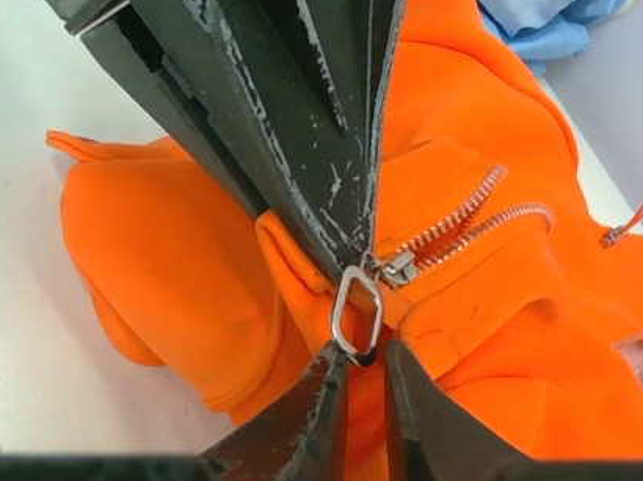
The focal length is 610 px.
Prompt: What's the distance between pixel (x=576, y=342) and pixel (x=65, y=171)? Use m.
Response: 0.261

Prompt: What's the distance between pixel (x=250, y=60) and pixel (x=548, y=256)? Use m.
Response: 0.104

Prompt: What's the distance between pixel (x=534, y=90) and pixel (x=350, y=343)? Use m.
Response: 0.287

